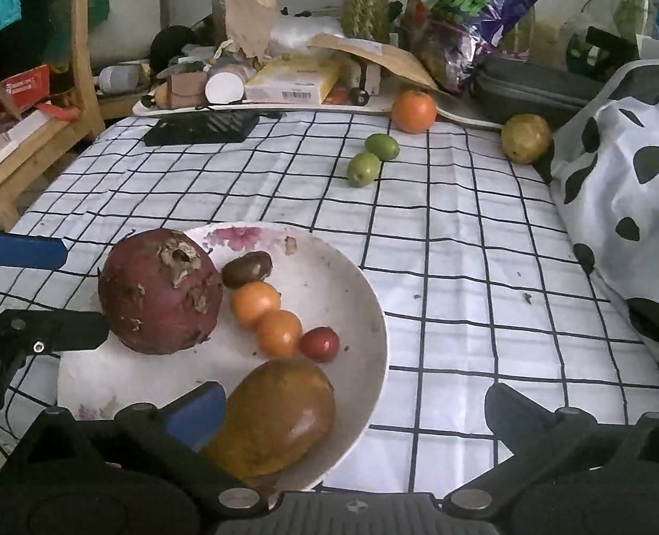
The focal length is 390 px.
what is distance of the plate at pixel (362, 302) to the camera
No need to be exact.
Relative to the camera, the plate at pixel (362, 302) sits at a depth of 23 cm.
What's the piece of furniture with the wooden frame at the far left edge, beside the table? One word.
Chair
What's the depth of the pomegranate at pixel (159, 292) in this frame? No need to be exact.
The distance from the camera to the pomegranate at pixel (159, 292) is 19 cm.
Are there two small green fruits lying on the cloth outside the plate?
Yes, two small green fruits are sitting on the cloth.
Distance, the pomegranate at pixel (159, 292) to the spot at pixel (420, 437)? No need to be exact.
The direct distance between the pomegranate at pixel (159, 292) and the spot at pixel (420, 437) works out to 16 cm.
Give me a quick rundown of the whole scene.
A table with a white and black grid cloth holds a plate with a big dark red round item, a large brownish-yellow fruit and several small fruits. A few more fruits sit loose on the cloth, with a clutter of boxes, bags and jars along the back. Black gripper parts show along the bottom, and a white cloth with dark spots is on the right.
